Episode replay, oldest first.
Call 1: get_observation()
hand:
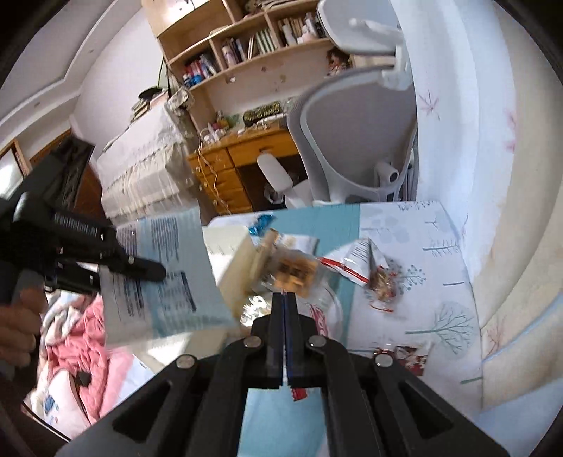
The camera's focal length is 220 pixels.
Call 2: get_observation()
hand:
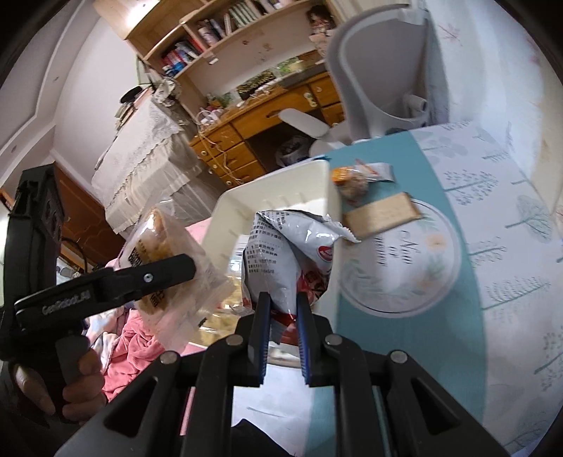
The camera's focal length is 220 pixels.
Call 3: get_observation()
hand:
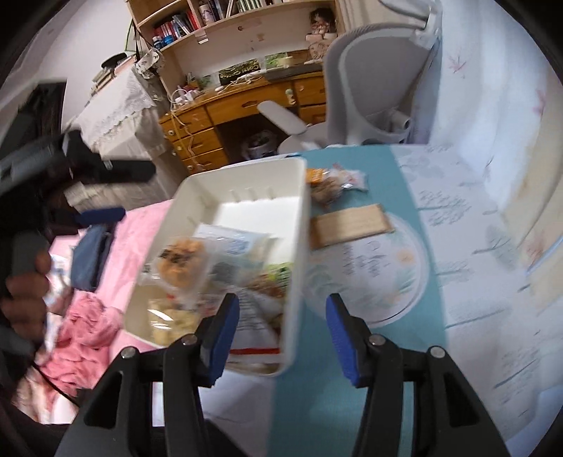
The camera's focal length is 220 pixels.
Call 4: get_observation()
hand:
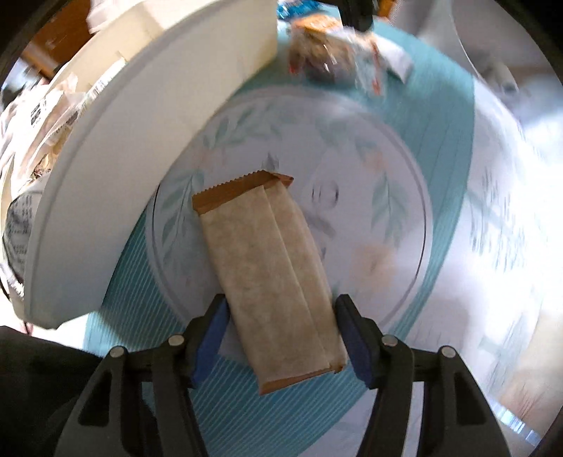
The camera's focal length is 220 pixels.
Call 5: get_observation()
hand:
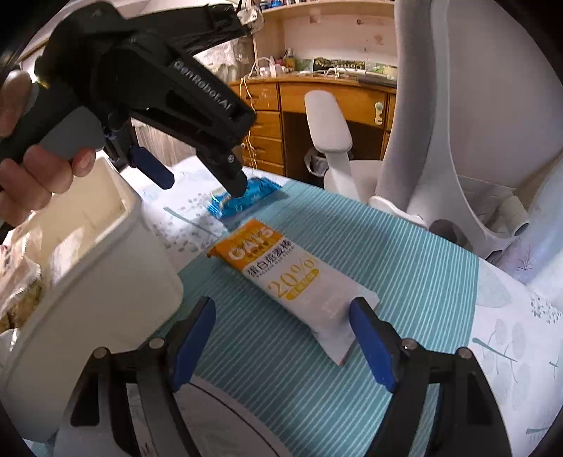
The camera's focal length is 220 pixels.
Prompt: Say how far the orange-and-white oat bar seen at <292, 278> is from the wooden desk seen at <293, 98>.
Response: Around 959 mm.

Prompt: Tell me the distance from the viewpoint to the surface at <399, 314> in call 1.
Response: Maybe 283 mm.

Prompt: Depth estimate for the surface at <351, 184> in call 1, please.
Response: Its depth is about 563 mm.

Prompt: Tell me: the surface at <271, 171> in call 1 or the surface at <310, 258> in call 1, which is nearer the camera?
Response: The surface at <310, 258> in call 1, by the look of it.

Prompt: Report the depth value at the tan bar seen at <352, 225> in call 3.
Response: Around 329 mm.

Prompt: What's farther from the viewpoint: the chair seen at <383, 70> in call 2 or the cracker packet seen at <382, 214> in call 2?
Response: The chair is the farther one.

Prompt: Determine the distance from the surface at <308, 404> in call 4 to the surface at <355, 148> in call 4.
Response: About 192 mm.

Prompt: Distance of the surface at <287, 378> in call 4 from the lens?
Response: Roughly 106 mm from the viewpoint.

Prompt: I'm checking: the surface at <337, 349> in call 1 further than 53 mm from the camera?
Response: yes

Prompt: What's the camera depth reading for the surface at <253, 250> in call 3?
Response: Depth: 332 mm.

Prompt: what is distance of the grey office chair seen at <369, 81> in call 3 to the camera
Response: It's roughly 397 mm from the lens.

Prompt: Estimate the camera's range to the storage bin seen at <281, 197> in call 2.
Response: 435 mm or so.

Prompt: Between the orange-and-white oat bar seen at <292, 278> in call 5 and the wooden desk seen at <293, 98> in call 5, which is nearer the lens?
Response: That's the orange-and-white oat bar.

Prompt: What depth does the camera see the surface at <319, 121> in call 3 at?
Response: Close to 1037 mm.

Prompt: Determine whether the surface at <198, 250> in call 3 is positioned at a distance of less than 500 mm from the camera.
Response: yes

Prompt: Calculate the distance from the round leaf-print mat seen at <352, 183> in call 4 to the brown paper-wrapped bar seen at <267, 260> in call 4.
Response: Looks like 77 mm.

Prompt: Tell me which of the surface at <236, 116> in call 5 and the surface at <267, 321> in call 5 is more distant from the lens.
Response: The surface at <267, 321> in call 5.

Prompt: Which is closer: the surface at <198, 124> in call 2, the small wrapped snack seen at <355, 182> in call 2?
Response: The closer one is the small wrapped snack seen at <355, 182> in call 2.

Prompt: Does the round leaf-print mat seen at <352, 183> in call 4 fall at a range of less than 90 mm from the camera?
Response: no

